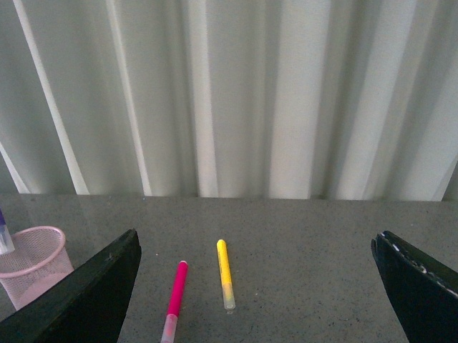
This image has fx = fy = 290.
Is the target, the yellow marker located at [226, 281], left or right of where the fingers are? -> left
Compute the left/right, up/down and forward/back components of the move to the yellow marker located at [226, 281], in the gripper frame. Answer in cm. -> 1.3cm left, then 28.3cm down, then 21.3cm forward
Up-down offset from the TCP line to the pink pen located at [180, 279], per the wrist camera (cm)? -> 28.8cm down
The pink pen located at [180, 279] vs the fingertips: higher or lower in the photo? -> lower
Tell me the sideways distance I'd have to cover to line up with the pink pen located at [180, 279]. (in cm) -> 8.3cm left
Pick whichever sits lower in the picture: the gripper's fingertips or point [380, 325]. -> point [380, 325]
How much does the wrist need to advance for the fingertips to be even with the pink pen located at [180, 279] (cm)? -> 22.2cm
